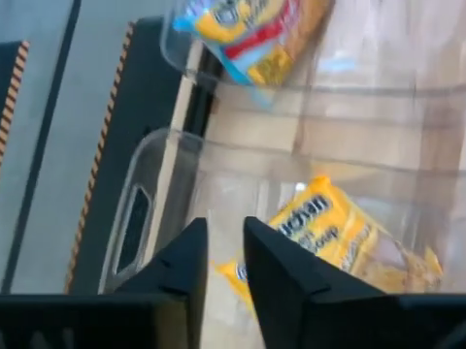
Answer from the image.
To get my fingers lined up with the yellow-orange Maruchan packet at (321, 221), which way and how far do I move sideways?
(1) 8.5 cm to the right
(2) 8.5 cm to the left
(1) 8.5 cm to the right

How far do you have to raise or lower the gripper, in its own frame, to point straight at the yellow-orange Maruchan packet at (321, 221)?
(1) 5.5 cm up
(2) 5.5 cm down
(2) 5.5 cm down

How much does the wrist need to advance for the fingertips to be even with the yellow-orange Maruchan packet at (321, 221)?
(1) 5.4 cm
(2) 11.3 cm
(2) 11.3 cm

